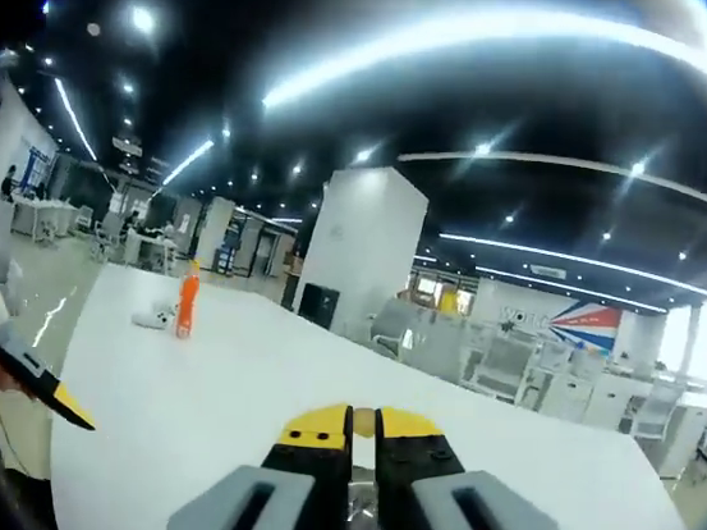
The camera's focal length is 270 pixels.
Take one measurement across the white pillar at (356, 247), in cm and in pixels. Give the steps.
Physical span ≈ 144.9 cm
Edge pixels: (313, 234), (411, 265)
Span in pixels = sqrt((411 - 313)^2 + (265 - 234)^2) = 103 px
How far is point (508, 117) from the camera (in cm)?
200.5
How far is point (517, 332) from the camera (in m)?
2.023
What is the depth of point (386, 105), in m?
2.431
